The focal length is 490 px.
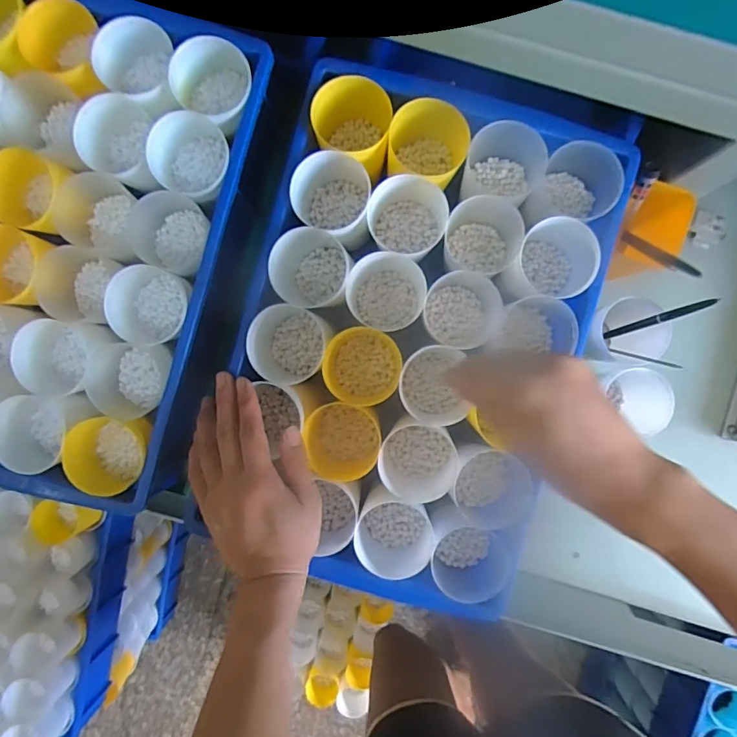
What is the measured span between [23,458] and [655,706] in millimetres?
1062

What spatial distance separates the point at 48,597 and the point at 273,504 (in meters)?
0.592

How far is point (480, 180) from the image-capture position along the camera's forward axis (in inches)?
17.34

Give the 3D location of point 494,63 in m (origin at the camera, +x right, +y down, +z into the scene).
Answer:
(0.096, -0.231, 0.369)

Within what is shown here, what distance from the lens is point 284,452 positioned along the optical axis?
37.0 centimetres

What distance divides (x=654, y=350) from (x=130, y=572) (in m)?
0.860

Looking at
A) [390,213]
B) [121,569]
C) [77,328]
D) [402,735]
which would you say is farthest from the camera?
[121,569]

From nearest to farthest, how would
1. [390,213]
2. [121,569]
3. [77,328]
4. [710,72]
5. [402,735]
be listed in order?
[710,72]
[77,328]
[390,213]
[402,735]
[121,569]

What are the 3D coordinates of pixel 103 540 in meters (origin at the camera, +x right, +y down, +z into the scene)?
(-0.394, 0.255, 0.726)

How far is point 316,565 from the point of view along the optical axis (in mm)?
389

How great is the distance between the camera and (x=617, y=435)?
268 mm

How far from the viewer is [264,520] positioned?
35.1 centimetres

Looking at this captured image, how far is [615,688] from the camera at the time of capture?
3.080 ft

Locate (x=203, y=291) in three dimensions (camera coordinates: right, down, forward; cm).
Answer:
(-13.5, -6.3, 40.0)

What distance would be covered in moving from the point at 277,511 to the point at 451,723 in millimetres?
383

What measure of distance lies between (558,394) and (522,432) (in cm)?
2.9

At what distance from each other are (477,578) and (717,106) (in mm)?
402

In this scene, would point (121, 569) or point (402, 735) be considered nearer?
point (402, 735)

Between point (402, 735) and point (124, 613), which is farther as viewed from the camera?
point (124, 613)

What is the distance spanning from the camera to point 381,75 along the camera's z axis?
39.3cm

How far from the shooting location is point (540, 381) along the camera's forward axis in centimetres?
26.5

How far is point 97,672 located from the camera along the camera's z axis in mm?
767
